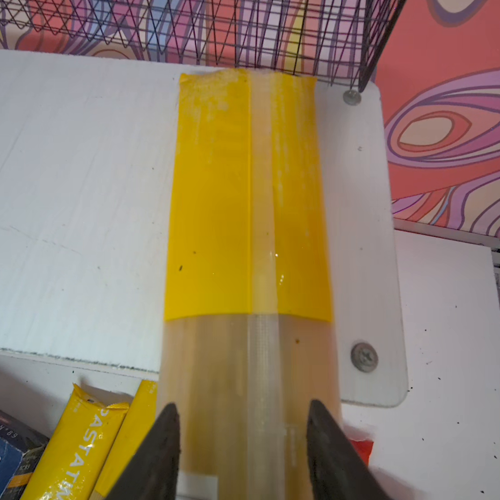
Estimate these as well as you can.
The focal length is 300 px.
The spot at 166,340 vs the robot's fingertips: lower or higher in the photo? Higher
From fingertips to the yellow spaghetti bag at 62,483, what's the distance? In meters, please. Roughly 0.439 m
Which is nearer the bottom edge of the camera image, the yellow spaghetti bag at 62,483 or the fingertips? The yellow spaghetti bag at 62,483
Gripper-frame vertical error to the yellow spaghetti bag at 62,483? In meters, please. 0.344 m down
